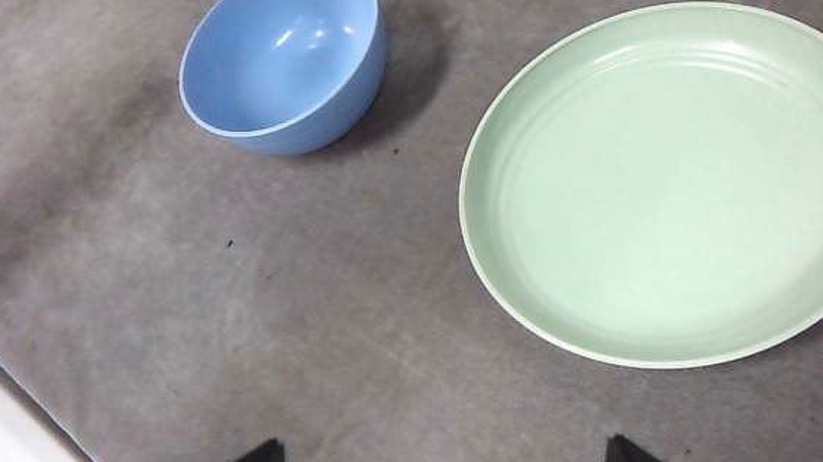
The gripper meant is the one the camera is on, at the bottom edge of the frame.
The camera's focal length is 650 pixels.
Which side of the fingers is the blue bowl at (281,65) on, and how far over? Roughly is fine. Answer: About 112 millimeters to the left, I think.
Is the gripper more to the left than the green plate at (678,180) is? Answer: yes
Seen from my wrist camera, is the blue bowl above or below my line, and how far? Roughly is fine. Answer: Around 61 millimeters up, I think.
